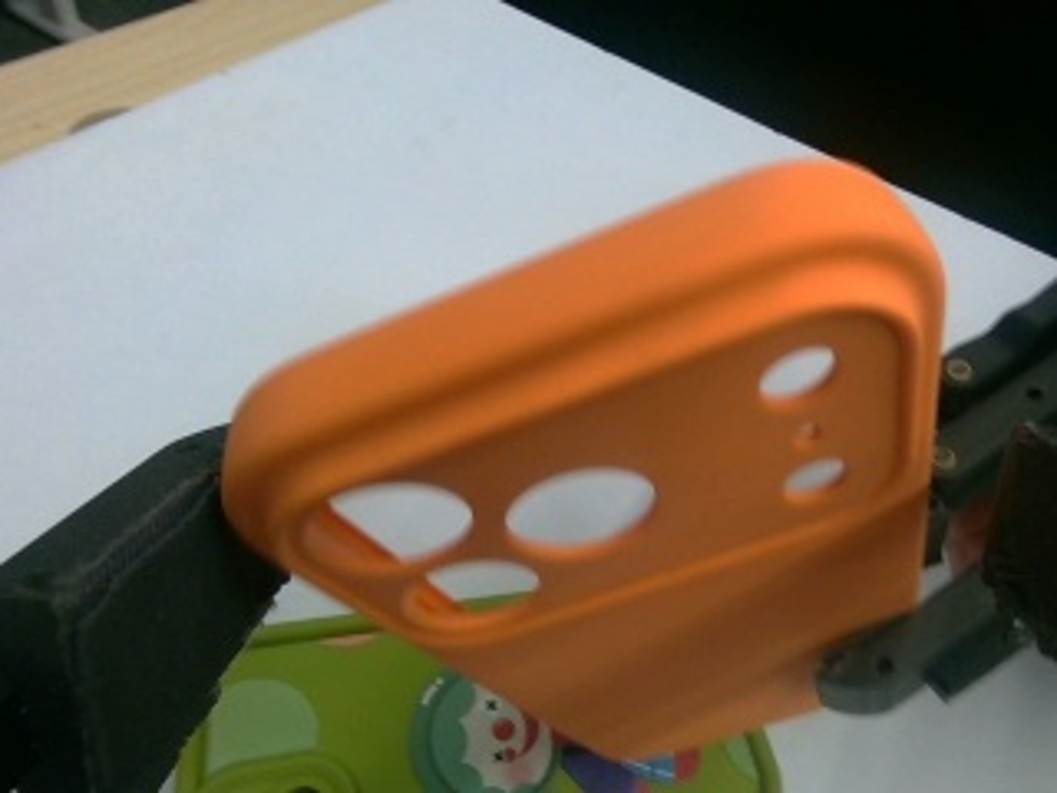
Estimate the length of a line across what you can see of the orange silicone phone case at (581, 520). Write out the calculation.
True size: about 7.1 cm
Endpoints: (366, 610), (936, 374)
Apparent size = sqrt((936 - 366)^2 + (610 - 374)^2) = 617 px
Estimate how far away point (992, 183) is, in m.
0.761
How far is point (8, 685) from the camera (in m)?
0.055
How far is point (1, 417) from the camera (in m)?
0.225
